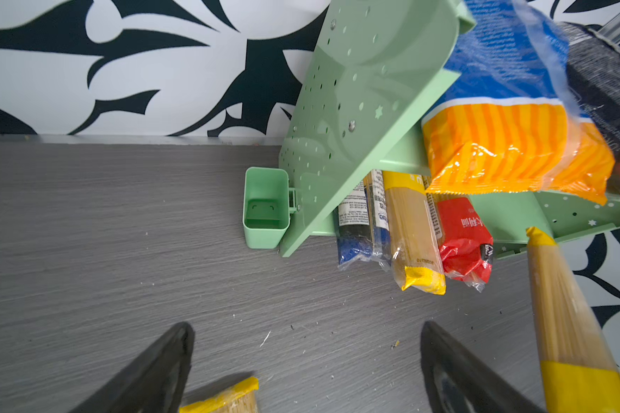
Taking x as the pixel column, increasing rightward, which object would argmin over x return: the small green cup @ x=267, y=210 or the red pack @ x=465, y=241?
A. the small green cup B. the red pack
A
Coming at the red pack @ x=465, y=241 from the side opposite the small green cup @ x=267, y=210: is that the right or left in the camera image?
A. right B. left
A
